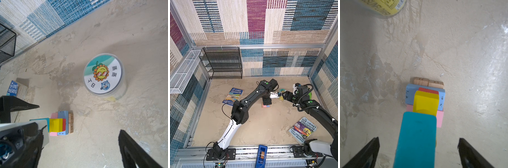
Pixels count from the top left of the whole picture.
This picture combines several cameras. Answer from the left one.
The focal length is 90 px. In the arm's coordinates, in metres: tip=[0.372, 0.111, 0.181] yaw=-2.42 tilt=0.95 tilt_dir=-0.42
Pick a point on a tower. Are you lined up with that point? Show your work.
Tower: pixel (60, 125)
Where the gripper would land if lowered straight down: (114, 127)
Error right in the picture ≈ -0.122 m
Error up in the picture ≈ 0.006 m
Picture right, in the arm's axes = (cos(yaw), sin(yaw)) = (cos(-2.42), sin(-2.42)) = (-0.751, -0.661)
Picture up, in the arm's axes = (-sin(yaw), cos(yaw)) = (0.661, -0.751)
Move = error right × picture right + error up × picture up = -0.122 × (-0.751, -0.661) + 0.006 × (0.661, -0.751) = (0.096, 0.076) m
Target = tip + move = (0.372, 0.111) + (0.096, 0.076) = (0.468, 0.187) m
Distance to move = √(0.096² + 0.076²) = 0.122 m
Lined up (within 0.02 m)? 0.122 ≥ 0.02, so no
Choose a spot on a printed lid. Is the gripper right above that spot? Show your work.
Printed lid: pixel (103, 75)
Where the gripper would land if lowered straight down: (114, 127)
Error right in the picture ≈ 0.010 m (as if seen from straight overhead; perspective puts the point's pixel left of the landing spot)
Error up in the picture ≈ 0.091 m
Picture right, in the arm's axes = (cos(yaw), sin(yaw)) = (cos(-2.42), sin(-2.42)) = (-0.751, -0.661)
Picture up, in the arm's axes = (-sin(yaw), cos(yaw)) = (0.661, -0.751)
Move = error right × picture right + error up × picture up = 0.010 × (-0.751, -0.661) + 0.091 × (0.661, -0.751) = (0.053, -0.075) m
Target = tip + move = (0.372, 0.111) + (0.053, -0.075) = (0.425, 0.036) m
Distance to move = √(0.053² + (-0.075)²) = 0.092 m
Lined up (within 0.02 m)? 0.092 ≥ 0.02, so no
